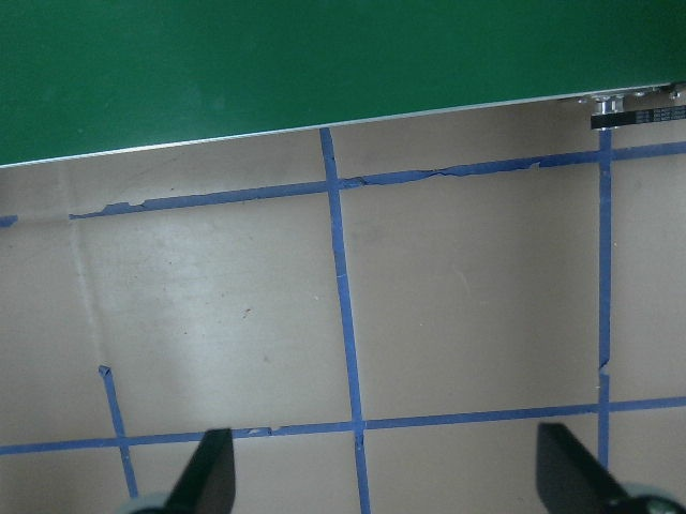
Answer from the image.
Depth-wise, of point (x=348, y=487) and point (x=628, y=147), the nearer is point (x=628, y=147).
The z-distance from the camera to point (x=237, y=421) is 50.4 centimeters.
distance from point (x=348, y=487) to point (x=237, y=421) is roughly 13.5 centimeters
